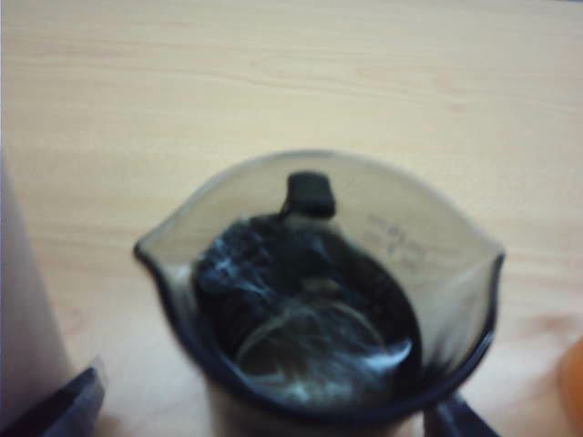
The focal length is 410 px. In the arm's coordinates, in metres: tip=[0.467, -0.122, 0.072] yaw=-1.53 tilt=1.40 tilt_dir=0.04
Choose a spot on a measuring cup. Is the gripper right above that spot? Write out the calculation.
Measuring cup: at (462, 269)
Going straight down, the gripper lands at: (259, 420)
Gap right in the picture ≈ 0.069 m
Gap up in the picture ≈ 0.058 m
Picture right, in the arm's axes = (cos(yaw), sin(yaw)) = (cos(-1.53), sin(-1.53)) = (0.041, -0.999)
Picture up, in the arm's axes = (-sin(yaw), cos(yaw)) = (0.999, 0.041)
Move = gap right * picture right + gap up * picture up = 0.069 * (0.041, -0.999) + 0.058 * (0.999, 0.041) = (0.061, -0.067) m
Goal = tip + move = (0.467, -0.122) + (0.061, -0.067) = (0.528, -0.189) m
Distance to move = sqrt(0.061^2 + (-0.067)^2) = 0.091 m
Lined up (within 0.02 m)? 0.091 >= 0.02, so no
